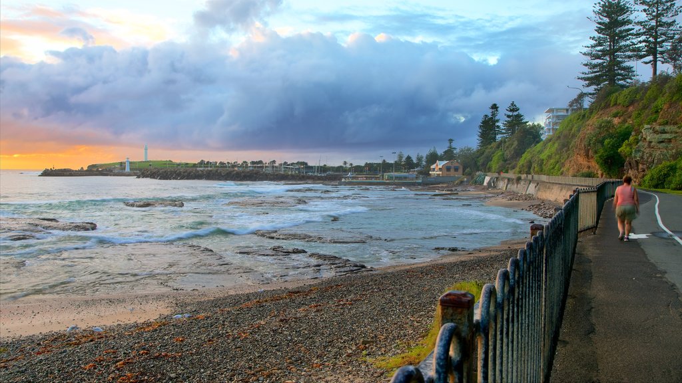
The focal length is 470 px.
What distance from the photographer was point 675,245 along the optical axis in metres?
10.8

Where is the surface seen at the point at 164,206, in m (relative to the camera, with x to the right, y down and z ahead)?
(-17.32, 1.47, 46.31)

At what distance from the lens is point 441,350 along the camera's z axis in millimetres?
1438

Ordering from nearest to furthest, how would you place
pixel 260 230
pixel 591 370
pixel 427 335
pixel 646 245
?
pixel 591 370, pixel 427 335, pixel 646 245, pixel 260 230

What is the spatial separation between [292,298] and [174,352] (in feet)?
12.5

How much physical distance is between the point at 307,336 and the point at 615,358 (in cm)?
416

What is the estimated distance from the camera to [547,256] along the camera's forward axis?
3.77 meters

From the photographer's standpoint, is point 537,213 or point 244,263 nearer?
point 244,263

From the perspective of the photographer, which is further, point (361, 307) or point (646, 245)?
point (646, 245)

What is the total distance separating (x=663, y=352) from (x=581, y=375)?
42.7 inches

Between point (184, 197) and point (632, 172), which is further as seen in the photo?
point (184, 197)

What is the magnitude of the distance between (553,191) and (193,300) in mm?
42375

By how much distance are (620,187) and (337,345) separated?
30.7 ft

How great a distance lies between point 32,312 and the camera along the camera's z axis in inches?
449

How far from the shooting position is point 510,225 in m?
29.1

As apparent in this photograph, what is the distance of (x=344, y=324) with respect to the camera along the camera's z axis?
760 cm

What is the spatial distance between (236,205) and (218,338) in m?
43.2

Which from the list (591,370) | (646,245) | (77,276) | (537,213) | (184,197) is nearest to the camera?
(591,370)

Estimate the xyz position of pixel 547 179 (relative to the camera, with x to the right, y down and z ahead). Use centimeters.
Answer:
(2417, -144, 5525)

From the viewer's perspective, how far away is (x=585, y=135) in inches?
2069

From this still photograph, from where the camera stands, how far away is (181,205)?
154ft

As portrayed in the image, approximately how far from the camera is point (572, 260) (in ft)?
27.4

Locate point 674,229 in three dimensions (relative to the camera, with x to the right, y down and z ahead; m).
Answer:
(9.51, 1.09, 13.49)
